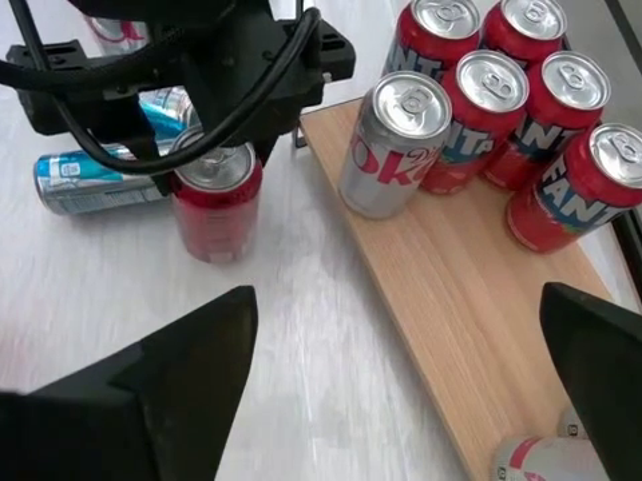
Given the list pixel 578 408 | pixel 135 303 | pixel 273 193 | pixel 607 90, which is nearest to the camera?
pixel 578 408

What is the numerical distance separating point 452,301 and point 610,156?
0.531ft

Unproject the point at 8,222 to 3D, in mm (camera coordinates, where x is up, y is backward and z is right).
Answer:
(16, -402, -274)

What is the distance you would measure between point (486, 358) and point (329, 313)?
0.140m

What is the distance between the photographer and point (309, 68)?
206 millimetres

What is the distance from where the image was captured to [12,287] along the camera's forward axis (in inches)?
15.01

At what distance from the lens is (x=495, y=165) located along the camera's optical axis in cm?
37.4

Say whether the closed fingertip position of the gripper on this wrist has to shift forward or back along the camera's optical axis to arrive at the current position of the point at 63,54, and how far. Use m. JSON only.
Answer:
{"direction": "forward", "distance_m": 0.119}

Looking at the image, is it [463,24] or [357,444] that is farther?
[357,444]

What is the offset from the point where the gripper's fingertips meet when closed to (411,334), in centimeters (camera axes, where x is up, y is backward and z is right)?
(-5.9, -24.1, 5.5)

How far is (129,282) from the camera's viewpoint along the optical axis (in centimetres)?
39.1

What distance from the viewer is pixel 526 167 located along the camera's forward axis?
356mm

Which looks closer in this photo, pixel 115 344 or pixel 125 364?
pixel 125 364

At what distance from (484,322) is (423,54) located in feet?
0.730

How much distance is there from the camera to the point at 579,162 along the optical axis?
11.34 inches

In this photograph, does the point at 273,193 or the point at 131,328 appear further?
the point at 273,193

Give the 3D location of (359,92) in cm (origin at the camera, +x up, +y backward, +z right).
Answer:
(16.9, -49.1, 4.4)

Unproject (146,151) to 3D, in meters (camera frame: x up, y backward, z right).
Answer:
(0.050, -0.253, -0.098)

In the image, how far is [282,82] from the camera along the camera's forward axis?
0.203 m

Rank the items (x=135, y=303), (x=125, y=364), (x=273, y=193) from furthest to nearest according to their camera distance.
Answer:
(x=273, y=193), (x=135, y=303), (x=125, y=364)

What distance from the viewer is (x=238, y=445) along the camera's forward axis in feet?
1.146

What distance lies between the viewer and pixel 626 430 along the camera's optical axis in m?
0.075

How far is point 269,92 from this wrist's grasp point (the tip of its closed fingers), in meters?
0.120

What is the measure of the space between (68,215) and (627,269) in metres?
0.560

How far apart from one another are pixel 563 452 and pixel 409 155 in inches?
8.13

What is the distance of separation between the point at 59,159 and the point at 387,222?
27.7cm

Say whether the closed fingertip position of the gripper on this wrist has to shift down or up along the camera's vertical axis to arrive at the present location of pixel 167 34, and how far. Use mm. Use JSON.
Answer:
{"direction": "up", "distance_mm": 116}
